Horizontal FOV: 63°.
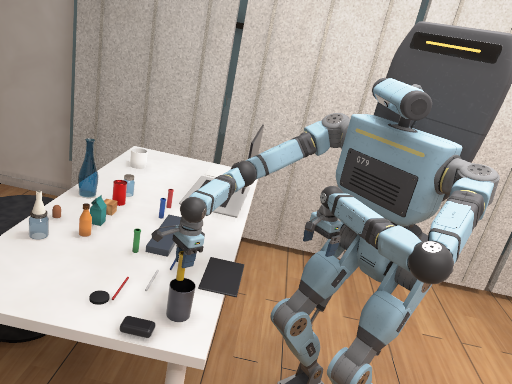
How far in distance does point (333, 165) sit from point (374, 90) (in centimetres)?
158.1

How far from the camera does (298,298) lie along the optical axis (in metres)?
1.78

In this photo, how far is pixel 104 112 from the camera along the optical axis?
122.22 inches

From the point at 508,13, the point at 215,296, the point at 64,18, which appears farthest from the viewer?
the point at 64,18

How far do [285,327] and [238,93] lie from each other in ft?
5.83

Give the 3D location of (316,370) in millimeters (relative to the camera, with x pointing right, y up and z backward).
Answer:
(294, -869, -2033)

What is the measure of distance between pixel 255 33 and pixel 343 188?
1.65 m

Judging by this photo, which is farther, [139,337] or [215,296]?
[215,296]

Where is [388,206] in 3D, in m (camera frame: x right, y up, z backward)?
(0.454, -0.050, -1.432)

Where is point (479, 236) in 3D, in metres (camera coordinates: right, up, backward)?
(1.690, -0.337, -3.160)

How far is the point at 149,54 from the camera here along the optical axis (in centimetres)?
291.6

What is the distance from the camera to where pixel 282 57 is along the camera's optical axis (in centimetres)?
284.7

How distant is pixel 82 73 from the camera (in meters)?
3.02

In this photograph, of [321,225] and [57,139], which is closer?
[321,225]

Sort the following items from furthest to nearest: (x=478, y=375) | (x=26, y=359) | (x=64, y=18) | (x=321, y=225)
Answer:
(x=64, y=18), (x=478, y=375), (x=26, y=359), (x=321, y=225)

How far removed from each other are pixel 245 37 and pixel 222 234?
1565mm

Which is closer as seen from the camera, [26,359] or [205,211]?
[205,211]

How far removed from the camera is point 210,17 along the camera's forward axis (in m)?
2.80

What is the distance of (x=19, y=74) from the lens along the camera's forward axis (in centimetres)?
318.9

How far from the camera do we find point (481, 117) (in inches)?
53.41

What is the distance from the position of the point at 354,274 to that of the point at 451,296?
76.3 cm

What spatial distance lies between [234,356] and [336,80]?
188.3cm

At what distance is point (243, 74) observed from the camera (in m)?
2.91
